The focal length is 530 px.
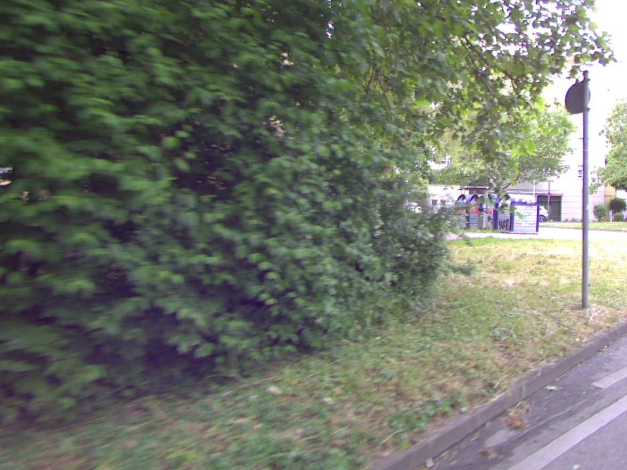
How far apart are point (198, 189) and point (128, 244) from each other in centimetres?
98

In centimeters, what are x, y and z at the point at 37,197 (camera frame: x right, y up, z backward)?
(-133, 18, -259)

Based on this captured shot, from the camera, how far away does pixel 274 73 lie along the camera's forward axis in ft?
11.4

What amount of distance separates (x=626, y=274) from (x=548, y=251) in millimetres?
4133

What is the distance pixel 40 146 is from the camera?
2548 millimetres

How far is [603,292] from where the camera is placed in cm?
764

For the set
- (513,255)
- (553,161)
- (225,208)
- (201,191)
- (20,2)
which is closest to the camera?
(20,2)

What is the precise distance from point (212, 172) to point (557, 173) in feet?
170

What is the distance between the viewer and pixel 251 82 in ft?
11.3

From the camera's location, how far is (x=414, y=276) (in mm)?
6229

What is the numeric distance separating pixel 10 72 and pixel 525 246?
14865mm

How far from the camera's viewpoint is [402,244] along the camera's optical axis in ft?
21.2

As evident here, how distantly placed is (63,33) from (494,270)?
29.2 feet

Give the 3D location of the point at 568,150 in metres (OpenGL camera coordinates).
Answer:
(26.02, 8.31, -52.66)

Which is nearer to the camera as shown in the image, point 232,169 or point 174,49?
point 174,49

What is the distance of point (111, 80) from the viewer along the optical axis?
2.66 m

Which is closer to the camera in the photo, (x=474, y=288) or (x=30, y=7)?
(x=30, y=7)

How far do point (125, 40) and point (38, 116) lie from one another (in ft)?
2.56

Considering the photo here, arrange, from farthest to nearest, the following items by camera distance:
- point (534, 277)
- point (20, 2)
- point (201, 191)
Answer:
point (534, 277) → point (201, 191) → point (20, 2)

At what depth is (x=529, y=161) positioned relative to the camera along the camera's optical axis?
45.8 metres

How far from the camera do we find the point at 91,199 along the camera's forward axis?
9.31 ft

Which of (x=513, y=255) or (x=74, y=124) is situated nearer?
(x=74, y=124)

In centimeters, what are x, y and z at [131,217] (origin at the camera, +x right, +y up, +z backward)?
(-95, 9, -281)
